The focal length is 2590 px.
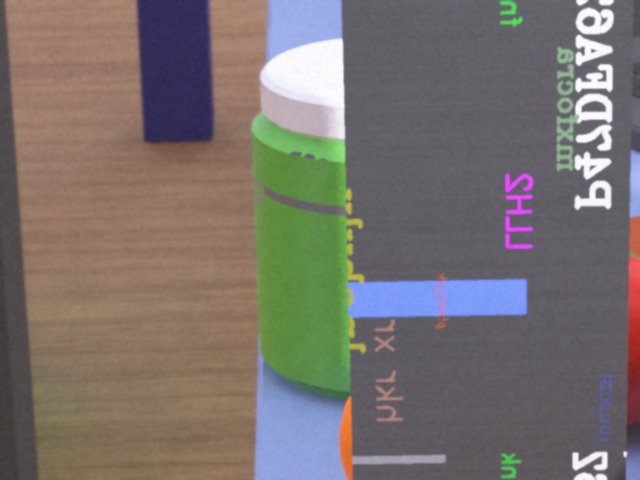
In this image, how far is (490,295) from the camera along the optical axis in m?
0.669

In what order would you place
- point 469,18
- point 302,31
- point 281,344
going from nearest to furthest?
point 469,18 < point 281,344 < point 302,31

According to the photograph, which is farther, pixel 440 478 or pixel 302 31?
pixel 302 31

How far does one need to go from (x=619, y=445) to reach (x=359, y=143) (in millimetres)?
108

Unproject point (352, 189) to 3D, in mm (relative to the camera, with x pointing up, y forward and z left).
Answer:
(13, 659, -8)

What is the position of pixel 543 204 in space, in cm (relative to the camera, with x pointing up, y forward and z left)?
(0.9, 66.0, -5.7)

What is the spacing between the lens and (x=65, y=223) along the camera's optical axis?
12.060 feet

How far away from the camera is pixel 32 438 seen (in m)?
2.711

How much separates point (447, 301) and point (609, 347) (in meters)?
0.044

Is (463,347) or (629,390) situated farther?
(629,390)

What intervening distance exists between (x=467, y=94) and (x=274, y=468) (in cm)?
22.6

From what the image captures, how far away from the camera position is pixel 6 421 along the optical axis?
2.556 m

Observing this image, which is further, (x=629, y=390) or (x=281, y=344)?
(x=281, y=344)

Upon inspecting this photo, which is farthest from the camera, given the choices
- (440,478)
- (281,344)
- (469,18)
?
(281,344)

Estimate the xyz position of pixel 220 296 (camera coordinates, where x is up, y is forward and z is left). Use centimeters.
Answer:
(-7.4, 339.2, 13.0)

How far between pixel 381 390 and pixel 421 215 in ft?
0.163

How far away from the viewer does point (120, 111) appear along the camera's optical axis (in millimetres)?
4175

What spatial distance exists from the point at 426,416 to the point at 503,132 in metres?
0.080

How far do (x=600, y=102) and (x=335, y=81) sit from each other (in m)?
0.231

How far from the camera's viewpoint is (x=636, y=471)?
2.726 feet

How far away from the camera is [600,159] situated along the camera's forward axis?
0.656m

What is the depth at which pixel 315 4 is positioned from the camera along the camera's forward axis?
1386 millimetres

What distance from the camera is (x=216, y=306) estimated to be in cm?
335.9
